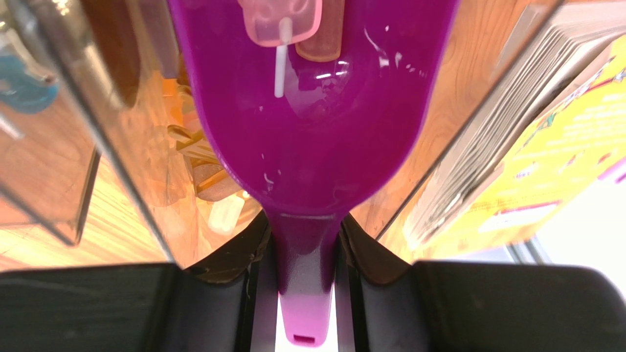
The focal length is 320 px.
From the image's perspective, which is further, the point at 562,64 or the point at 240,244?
the point at 562,64

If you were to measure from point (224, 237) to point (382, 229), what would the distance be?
134 millimetres

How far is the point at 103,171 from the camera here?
6.14 inches

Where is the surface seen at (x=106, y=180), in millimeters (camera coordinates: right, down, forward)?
(-104, 3, 161)

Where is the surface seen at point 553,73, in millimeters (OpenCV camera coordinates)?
(95, -39, 121)

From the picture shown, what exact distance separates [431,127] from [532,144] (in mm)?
55

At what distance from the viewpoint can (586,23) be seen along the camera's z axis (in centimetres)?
11.5

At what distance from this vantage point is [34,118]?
123mm

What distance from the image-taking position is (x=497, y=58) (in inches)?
5.47

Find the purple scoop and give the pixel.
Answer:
(308, 110)

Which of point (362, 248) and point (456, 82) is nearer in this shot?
point (362, 248)

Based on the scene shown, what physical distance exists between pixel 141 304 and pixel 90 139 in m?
0.133

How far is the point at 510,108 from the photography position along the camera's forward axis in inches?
5.63

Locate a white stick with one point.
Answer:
[280,70]

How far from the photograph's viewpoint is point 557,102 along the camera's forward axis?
0.131m

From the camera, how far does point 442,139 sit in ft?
0.597

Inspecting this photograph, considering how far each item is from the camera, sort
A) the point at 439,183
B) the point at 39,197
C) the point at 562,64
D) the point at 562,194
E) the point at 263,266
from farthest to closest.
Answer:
the point at 562,194 → the point at 439,183 → the point at 39,197 → the point at 562,64 → the point at 263,266

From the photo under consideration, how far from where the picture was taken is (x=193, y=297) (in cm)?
4.6
